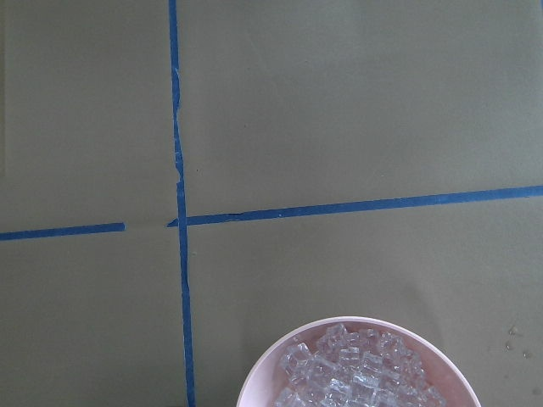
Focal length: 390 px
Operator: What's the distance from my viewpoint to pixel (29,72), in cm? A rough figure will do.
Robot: Pixel (29,72) sits about 50 centimeters away.
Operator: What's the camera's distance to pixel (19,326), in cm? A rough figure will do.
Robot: That's 48 centimeters.
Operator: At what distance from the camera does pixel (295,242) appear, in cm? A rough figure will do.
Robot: Somewhere near 43 centimeters.
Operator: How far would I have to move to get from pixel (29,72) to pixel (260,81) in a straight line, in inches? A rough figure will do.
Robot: Looks like 12 inches.
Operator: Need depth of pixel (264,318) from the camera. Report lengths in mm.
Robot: It's about 428 millimeters away.
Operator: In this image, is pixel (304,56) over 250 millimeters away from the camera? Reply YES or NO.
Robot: YES
